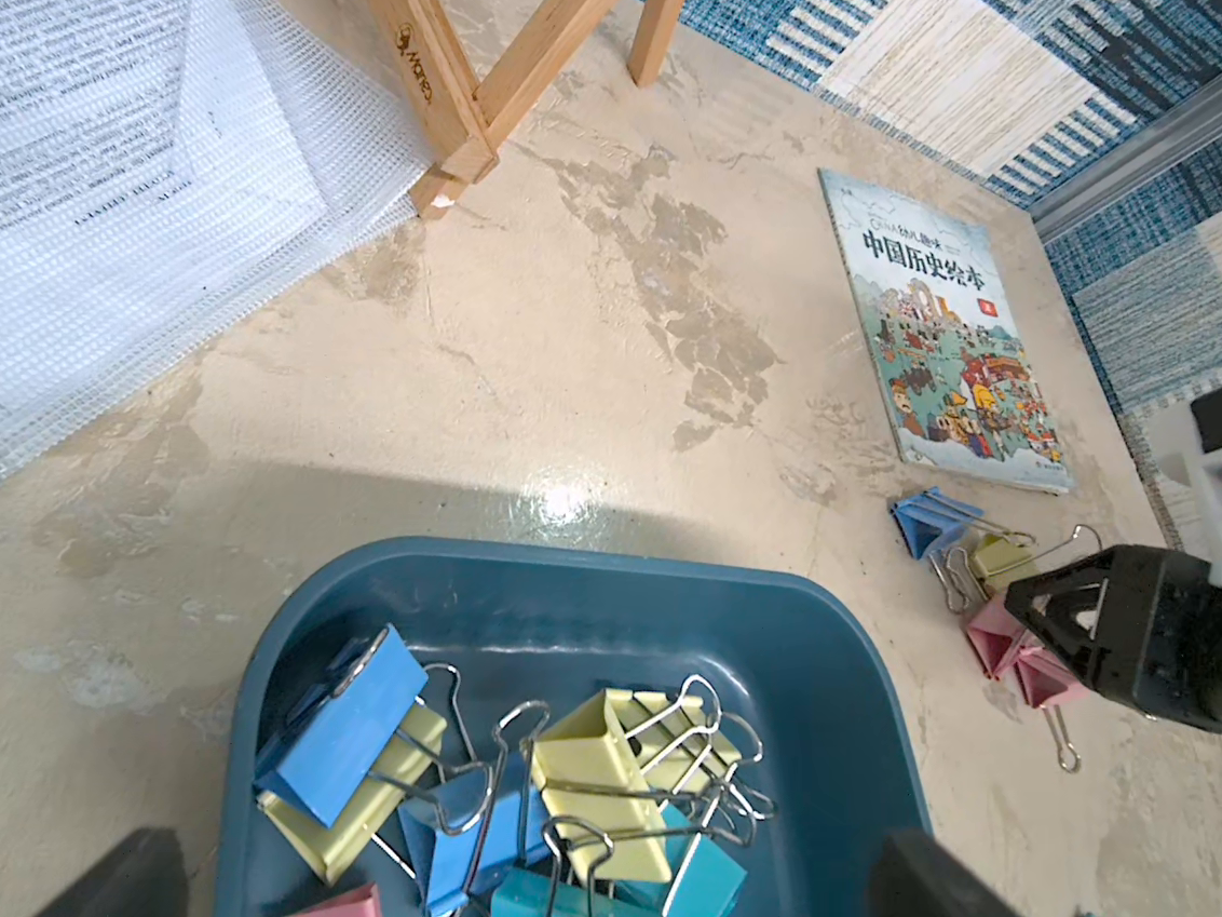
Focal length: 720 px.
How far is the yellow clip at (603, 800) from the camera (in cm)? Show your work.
True span ≈ 2.9 cm
Opposite edges: (566, 817), (647, 781)
Span in the image = √((647 − 566)² + (817 − 781)²) = 89 px
Depth = focal length × true span ÷ span in the image = 720 × 2.9 ÷ 89 = 23.5 cm
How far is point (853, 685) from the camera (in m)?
0.28
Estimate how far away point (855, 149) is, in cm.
61.7
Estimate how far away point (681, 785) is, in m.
0.26
